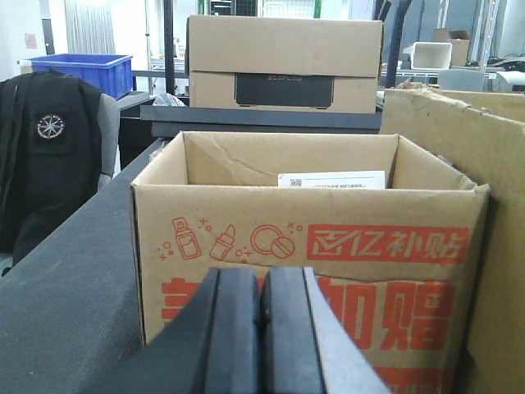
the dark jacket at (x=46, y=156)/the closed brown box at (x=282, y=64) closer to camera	the closed brown box
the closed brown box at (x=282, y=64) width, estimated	206 millimetres
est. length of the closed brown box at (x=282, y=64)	460 millimetres
